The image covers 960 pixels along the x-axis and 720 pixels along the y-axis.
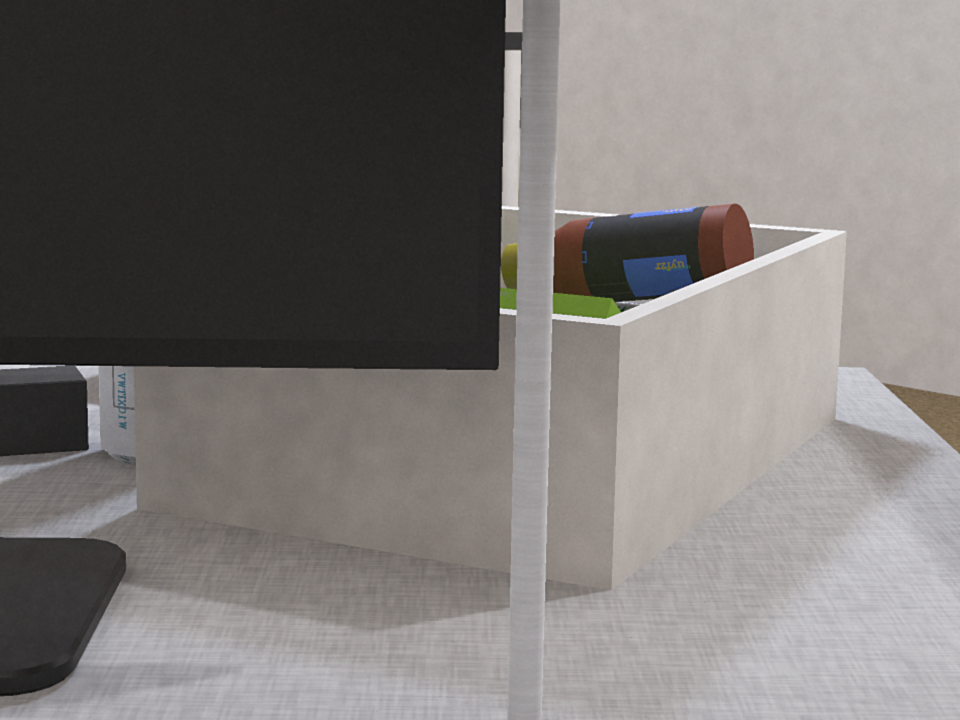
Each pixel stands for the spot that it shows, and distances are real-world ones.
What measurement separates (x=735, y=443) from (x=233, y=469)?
26.5 cm

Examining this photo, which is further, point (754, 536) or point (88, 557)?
point (754, 536)

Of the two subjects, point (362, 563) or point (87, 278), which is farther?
point (362, 563)

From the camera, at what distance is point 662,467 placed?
834mm

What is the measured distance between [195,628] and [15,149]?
0.682ft

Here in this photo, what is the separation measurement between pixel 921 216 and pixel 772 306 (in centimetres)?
336.5

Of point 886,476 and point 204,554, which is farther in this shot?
point 886,476

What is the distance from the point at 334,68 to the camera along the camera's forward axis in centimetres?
69.3

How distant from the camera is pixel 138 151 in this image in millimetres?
697

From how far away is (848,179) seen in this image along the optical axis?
4.322 m

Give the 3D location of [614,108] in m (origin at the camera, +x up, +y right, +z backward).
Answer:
(0.680, 0.364, -4.783)

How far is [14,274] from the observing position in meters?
0.705

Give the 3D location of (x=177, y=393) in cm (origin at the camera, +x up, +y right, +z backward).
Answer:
(-1.7, -15.0, -87.6)

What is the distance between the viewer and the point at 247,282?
2.325 feet

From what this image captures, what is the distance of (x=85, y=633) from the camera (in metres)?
0.702

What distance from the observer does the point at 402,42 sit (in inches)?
27.23

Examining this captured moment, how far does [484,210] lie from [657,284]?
1.111ft
